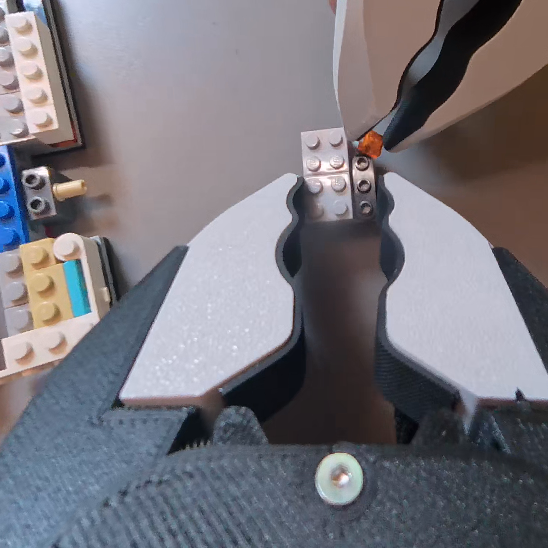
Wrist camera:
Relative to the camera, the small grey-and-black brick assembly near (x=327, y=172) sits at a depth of 13 centimeters.
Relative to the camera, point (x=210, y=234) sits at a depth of 10 centimeters.
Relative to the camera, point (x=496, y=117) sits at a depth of 15 centimeters.
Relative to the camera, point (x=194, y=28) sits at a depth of 15 centimeters.
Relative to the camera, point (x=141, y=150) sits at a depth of 15 centimeters.
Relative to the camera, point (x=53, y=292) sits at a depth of 13 centimeters.
